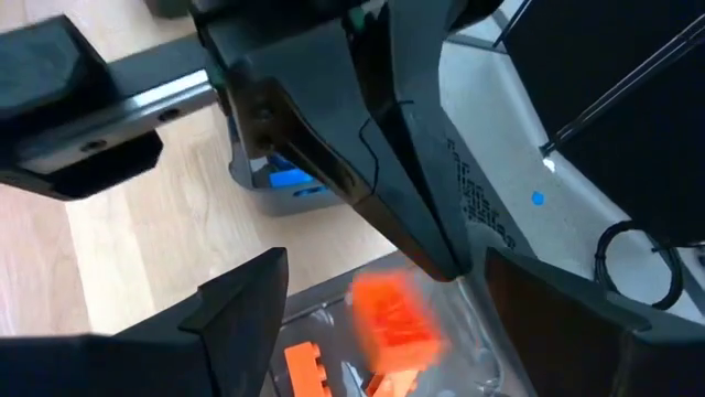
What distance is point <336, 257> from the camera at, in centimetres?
around 31.6 centimetres
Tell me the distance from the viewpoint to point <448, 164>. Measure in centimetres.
around 10.6 centimetres
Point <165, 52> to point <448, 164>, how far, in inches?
around 3.5 inches
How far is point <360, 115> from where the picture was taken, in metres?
around 0.098 metres
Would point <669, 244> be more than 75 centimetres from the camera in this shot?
yes
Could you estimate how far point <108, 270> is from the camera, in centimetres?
around 28.9 centimetres
